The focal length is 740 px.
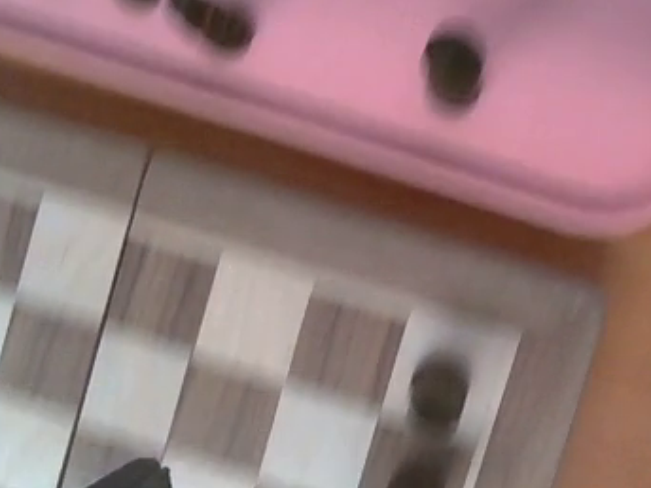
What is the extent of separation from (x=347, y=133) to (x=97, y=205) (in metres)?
0.079

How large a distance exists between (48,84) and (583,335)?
192 millimetres

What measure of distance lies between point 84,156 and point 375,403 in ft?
0.376

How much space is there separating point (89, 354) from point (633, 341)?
0.555 ft

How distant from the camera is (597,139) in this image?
22.5 cm

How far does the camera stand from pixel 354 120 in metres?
0.240

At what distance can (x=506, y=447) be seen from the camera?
0.697 feet

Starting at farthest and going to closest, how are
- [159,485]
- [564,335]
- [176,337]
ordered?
[176,337] → [564,335] → [159,485]

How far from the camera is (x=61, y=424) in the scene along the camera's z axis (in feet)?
0.780

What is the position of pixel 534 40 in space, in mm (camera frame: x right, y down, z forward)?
(66, -65, 229)

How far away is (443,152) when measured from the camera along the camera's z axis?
9.24 inches

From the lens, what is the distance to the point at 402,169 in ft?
0.759

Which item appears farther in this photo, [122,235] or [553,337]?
[122,235]

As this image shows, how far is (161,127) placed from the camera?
10.03 inches

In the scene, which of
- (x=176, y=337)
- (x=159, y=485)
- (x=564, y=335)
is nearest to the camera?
(x=159, y=485)

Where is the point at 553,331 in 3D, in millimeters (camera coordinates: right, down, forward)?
(66, 26, 209)

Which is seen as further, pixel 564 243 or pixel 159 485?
pixel 564 243

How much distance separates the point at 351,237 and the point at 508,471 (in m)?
0.083

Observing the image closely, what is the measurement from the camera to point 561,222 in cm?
22.1

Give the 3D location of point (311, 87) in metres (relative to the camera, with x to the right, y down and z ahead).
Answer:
(-0.004, -0.050, 0.243)

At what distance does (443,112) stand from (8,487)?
0.179 metres

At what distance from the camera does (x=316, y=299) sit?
0.727 ft

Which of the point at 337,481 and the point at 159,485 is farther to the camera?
the point at 337,481
